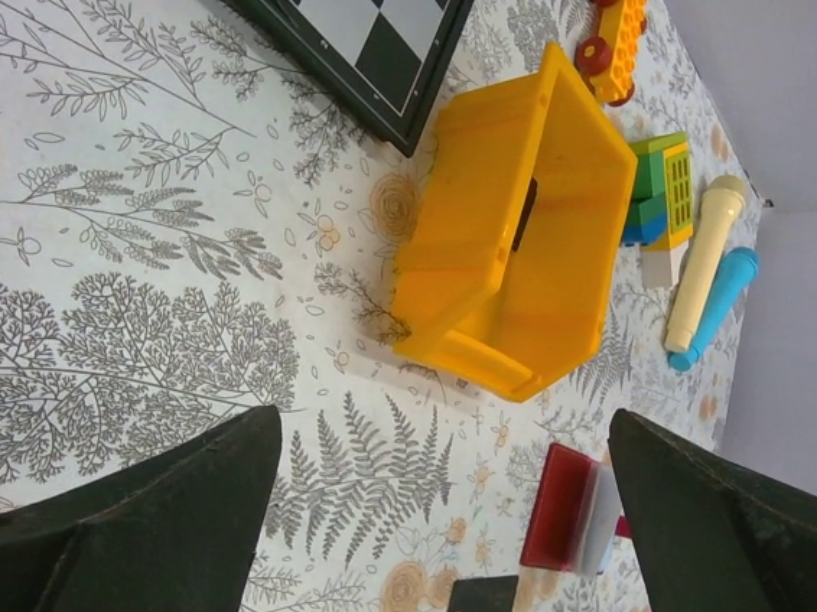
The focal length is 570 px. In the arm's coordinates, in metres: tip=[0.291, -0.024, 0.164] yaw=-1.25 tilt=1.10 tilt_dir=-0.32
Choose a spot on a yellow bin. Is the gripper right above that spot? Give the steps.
Yellow bin: pixel (501, 316)
Spot straight below the gripper: (188, 374)
Gap right in the image: about 0.218 m
Gap up in the image: about 0.023 m
Image right, in the arm's axes = (cos(yaw), sin(yaw)) = (cos(-1.25), sin(-1.25)) = (0.315, -0.949)
Image up, in the arm's axes = (-sin(yaw), cos(yaw)) = (0.949, 0.315)
Move = gap right * image right + gap up * image up = 0.218 * (0.315, -0.949) + 0.023 * (0.949, 0.315) = (0.090, -0.200) m
Goal = tip + move = (0.291, -0.024) + (0.090, -0.200) = (0.381, -0.224) m
Length of the move = sqrt(0.090^2 + (-0.200)^2) = 0.219 m
Lined up (within 0.02 m)? 0.219 >= 0.02, so no
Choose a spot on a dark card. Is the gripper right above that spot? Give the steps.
Dark card: pixel (479, 609)
Spot straight below the gripper: (188, 374)
Gap right in the image: about 0.212 m
Gap up in the image: about -0.196 m
Image right, in the arm's axes = (cos(yaw), sin(yaw)) = (cos(-1.25), sin(-1.25)) = (0.315, -0.949)
Image up, in the arm's axes = (-sin(yaw), cos(yaw)) = (0.949, 0.315)
Move = gap right * image right + gap up * image up = 0.212 * (0.315, -0.949) + (-0.196) * (0.949, 0.315) = (-0.119, -0.263) m
Goal = tip + move = (0.291, -0.024) + (-0.119, -0.263) = (0.172, -0.287) m
Length of the move = sqrt((-0.119)^2 + (-0.263)^2) = 0.289 m
Lined up (within 0.02 m)? 0.289 >= 0.02, so no
